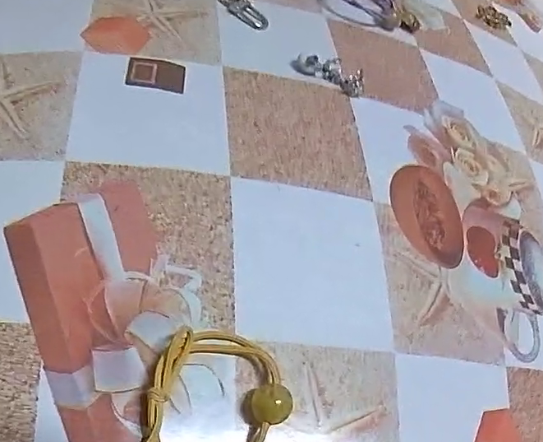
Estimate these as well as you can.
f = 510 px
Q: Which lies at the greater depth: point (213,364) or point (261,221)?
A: My answer is point (261,221).
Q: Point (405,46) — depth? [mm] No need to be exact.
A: That's 303mm.
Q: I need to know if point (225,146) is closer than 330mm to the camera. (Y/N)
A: Y
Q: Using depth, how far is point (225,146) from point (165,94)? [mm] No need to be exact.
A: Roughly 36mm.
